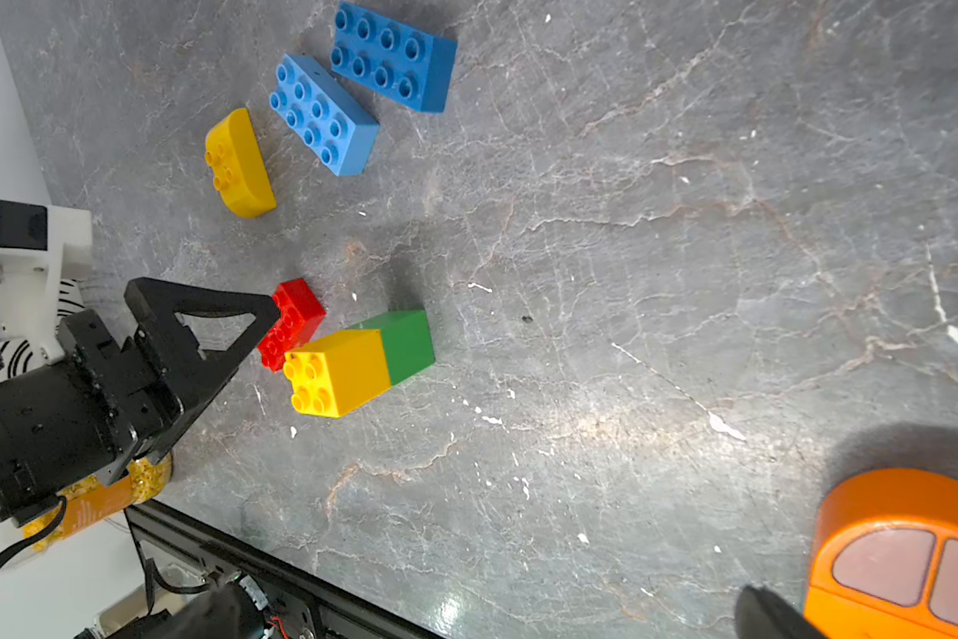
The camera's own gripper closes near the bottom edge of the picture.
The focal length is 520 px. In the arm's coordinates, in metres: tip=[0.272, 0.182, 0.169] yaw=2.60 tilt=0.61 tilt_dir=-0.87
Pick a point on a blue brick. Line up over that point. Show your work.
Blue brick: at (393, 58)
Where the gripper would land: (698, 358)
Error right in the image ~ -0.149 m
Error up in the image ~ 0.122 m
Image right, in the arm's axes = (cos(yaw), sin(yaw)) = (cos(2.60), sin(2.60)) = (-0.857, 0.516)
Image up, in the arm's axes = (-sin(yaw), cos(yaw)) = (-0.516, -0.857)
Move = error right * image right + error up * image up = -0.149 * (-0.857, 0.516) + 0.122 * (-0.516, -0.857) = (0.065, -0.181) m
New position = tip + move = (0.272, 0.182) + (0.065, -0.181) = (0.337, 0.001) m
Length of the move = sqrt(0.065**2 + (-0.181)**2) = 0.192 m
Lined up already (within 0.02 m)? 0.192 >= 0.02, so no
